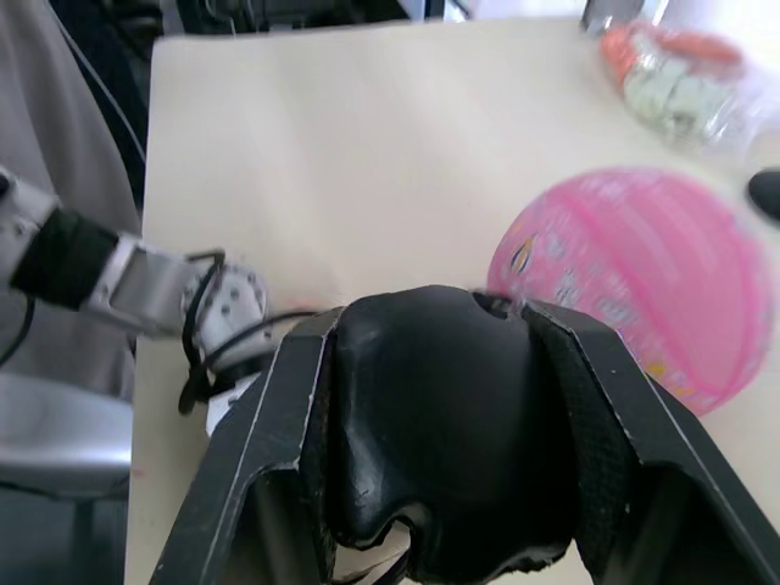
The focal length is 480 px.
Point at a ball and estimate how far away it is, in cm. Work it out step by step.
Location: (638, 249)
Endpoints: (535, 201), (768, 341)
Apparent size = √((768 − 535)² + (341 − 201)²) = 272 px
True size ≈ 15.7 cm
Depth = focal length × true size ÷ apparent size = 480 × 15.7 ÷ 272 = 27.7 cm
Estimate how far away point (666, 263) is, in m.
0.257
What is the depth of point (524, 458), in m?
0.068
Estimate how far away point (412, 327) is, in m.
0.077
